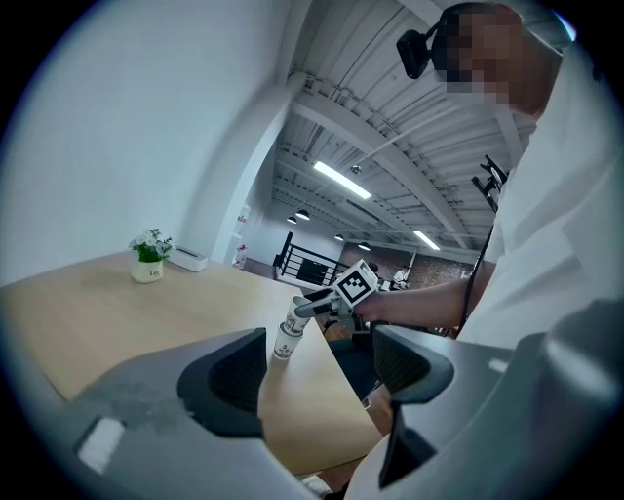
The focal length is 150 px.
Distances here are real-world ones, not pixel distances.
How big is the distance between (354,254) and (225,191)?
13.968 ft

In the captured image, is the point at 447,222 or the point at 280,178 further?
the point at 280,178

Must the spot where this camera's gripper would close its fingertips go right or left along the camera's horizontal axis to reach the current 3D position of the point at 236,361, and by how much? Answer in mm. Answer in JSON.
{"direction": "left", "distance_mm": 52}

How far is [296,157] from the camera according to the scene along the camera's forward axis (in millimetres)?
3155

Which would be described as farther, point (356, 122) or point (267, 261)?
point (267, 261)

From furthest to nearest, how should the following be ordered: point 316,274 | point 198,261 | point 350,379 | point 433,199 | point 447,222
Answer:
point 316,274, point 447,222, point 433,199, point 350,379, point 198,261

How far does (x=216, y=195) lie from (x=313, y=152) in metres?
2.406

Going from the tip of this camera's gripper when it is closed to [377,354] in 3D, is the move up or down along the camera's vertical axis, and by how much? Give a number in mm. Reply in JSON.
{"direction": "down", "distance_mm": 28}

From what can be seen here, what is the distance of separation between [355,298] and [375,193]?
3624 mm

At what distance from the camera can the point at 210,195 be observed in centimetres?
107.1

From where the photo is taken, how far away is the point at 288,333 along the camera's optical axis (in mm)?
353

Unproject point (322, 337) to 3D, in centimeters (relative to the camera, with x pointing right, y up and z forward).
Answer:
(3.4, -35.6, 55.4)

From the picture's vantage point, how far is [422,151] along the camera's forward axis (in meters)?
1.588

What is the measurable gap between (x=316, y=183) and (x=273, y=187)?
4.900ft

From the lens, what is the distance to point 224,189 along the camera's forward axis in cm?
110.0

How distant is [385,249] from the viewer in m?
4.841

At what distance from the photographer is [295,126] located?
6.977 ft

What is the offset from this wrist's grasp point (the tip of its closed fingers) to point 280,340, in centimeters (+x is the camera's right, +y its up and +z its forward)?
(-9.8, -18.7, 24.5)

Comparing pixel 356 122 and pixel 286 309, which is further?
pixel 356 122

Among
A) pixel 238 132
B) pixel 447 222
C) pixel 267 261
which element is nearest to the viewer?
pixel 238 132

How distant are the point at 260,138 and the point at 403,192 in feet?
9.473

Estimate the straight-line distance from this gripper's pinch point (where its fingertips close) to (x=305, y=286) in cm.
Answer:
386.8

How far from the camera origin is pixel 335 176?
7.555ft

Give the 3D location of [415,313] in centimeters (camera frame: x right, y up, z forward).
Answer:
(22.5, -13.9, 27.3)

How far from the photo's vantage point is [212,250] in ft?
3.779

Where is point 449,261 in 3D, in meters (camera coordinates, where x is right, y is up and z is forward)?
(3.770, -0.289, 3.225)

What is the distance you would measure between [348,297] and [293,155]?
12.238 ft
